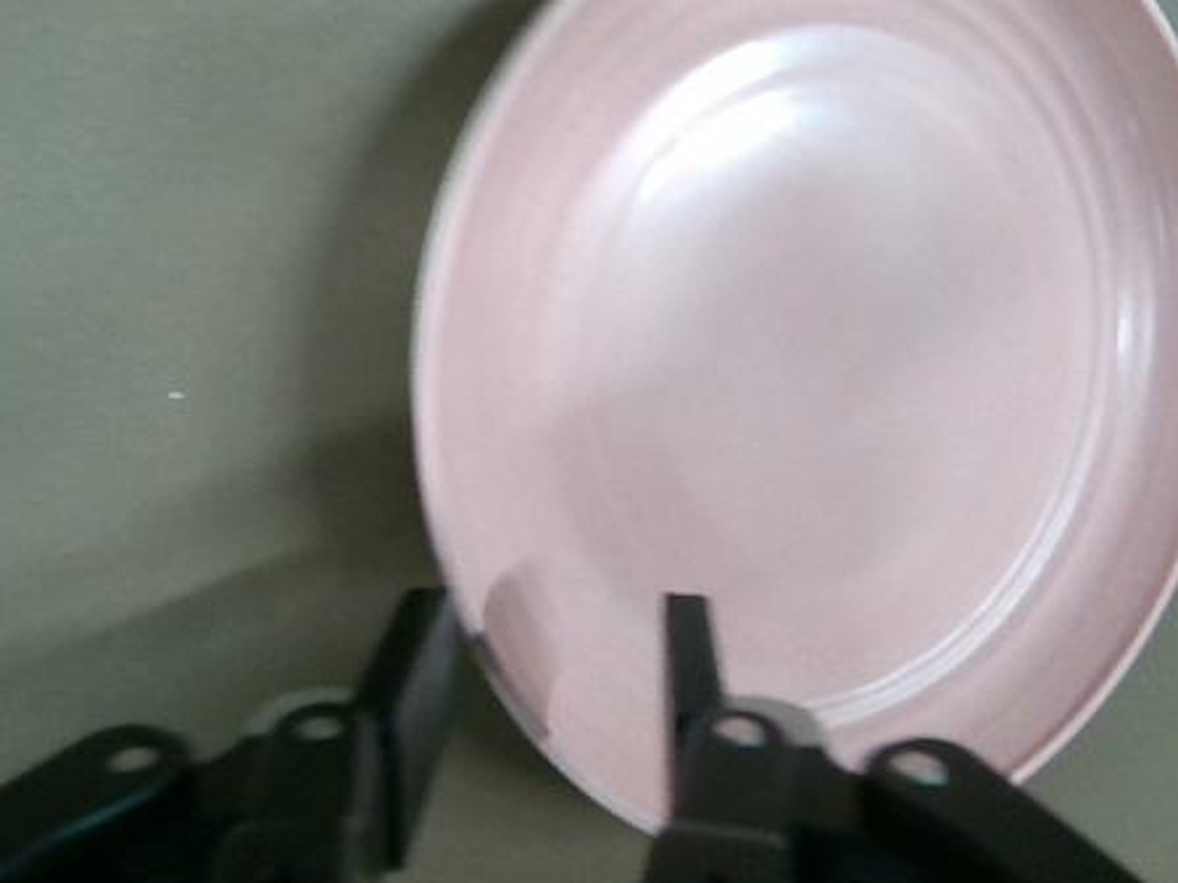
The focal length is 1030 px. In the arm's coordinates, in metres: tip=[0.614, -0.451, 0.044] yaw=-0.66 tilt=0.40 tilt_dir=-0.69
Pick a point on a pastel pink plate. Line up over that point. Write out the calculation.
Pastel pink plate: pixel (831, 288)
Where the gripper would land: (520, 641)
Gap right in the image ≈ 0.076 m
Gap up in the image ≈ 0.058 m
Image right, in the arm's axes = (cos(yaw), sin(yaw)) = (cos(-0.66), sin(-0.66)) = (0.790, -0.613)
Image up, in the arm's axes = (-sin(yaw), cos(yaw)) = (0.613, 0.790)
Move = gap right × image right + gap up × image up = 0.076 × (0.790, -0.613) + 0.058 × (0.613, 0.790) = (0.096, -0.001) m
Goal = tip + move = (0.614, -0.451) + (0.096, -0.001) = (0.710, -0.452) m
Length of the move = √(0.096² + (-0.001)²) = 0.096 m
Already lined up (within 0.02 m)? 0.096 ≥ 0.02, so no
